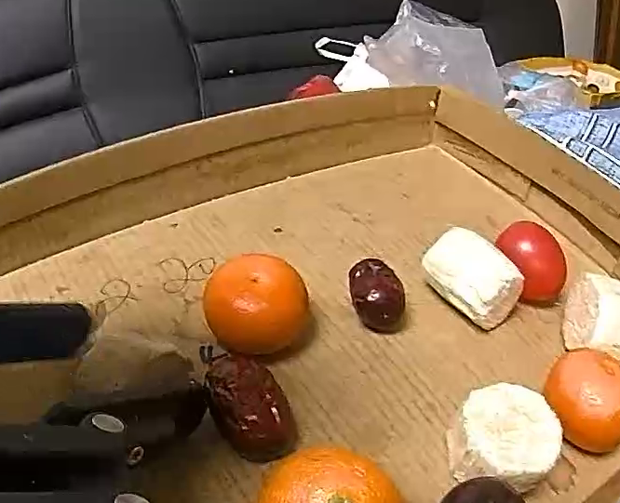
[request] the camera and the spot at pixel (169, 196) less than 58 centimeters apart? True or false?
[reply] True.
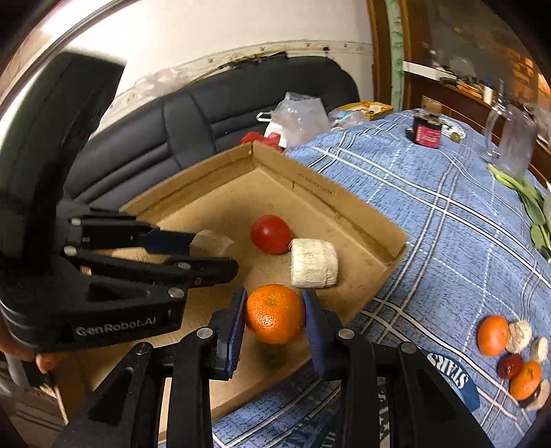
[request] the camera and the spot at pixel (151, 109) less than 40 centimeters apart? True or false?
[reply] False.
